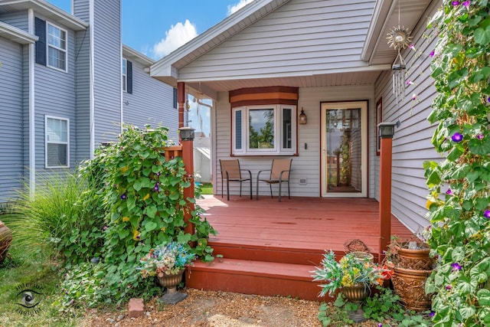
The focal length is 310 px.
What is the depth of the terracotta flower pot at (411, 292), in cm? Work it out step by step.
Endpoints: (411, 269), (411, 309)
True span ≈ 29.0 cm
Span in pixels = 309 − 269 = 40 px
Distance = focal length × true span ÷ span in pixels = 310 × 29.0 ÷ 40 = 224.8 cm
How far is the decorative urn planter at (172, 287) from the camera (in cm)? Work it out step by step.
Endpoints: (170, 273), (174, 304)
True span ≈ 27.2 cm
Span in pixels = √((174 − 170)² + (304 − 273)²) = 31 px
Distance = focal length × true span ÷ span in pixels = 310 × 27.2 ÷ 31 = 272.0 cm
